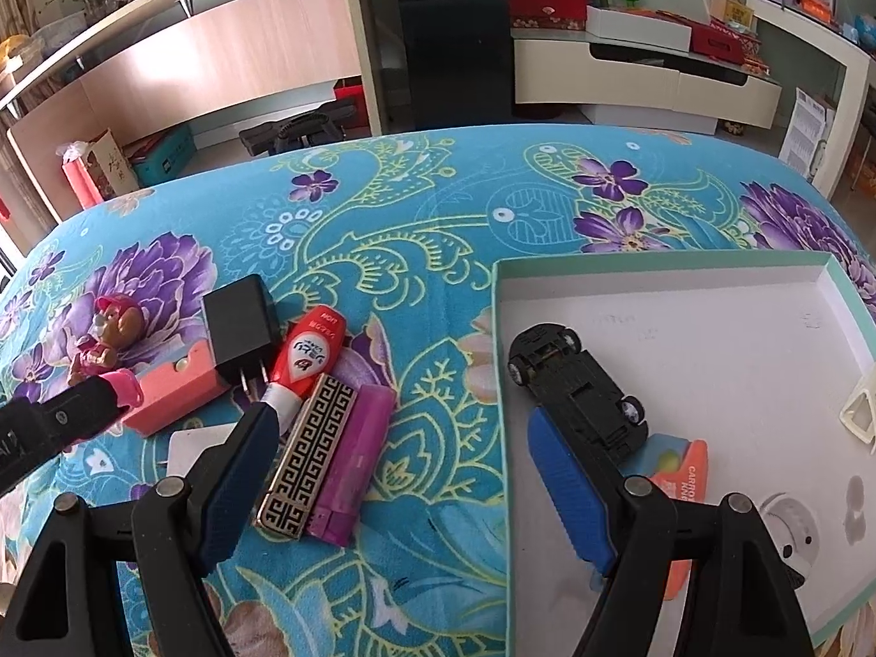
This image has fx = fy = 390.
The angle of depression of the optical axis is 55°.
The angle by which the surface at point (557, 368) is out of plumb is 83°.
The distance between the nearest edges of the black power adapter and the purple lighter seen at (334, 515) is 48 mm.
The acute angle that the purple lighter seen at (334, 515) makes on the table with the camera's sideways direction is 77°.
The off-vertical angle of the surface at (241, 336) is 82°.
